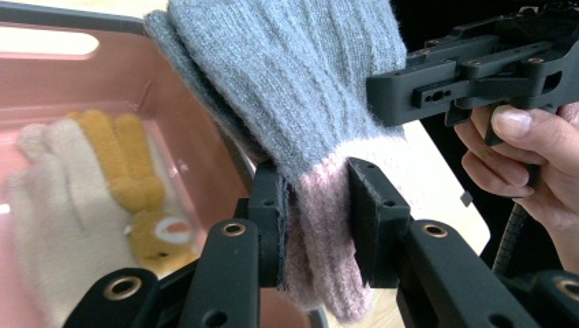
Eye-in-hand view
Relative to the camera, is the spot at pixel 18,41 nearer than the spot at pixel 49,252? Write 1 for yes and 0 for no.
0
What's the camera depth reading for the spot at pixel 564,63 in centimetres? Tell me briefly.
Around 12.5 cm.
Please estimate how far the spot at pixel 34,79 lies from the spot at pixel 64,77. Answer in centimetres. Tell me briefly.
Roughly 1.8 cm in a straight line.
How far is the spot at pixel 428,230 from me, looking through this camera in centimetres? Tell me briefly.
I'd say 7.2 cm.
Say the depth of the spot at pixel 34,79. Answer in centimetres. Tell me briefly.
The camera is 21.0 cm from the spot at pixel 34,79.
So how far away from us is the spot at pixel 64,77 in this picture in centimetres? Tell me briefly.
It's 22.0 cm away.
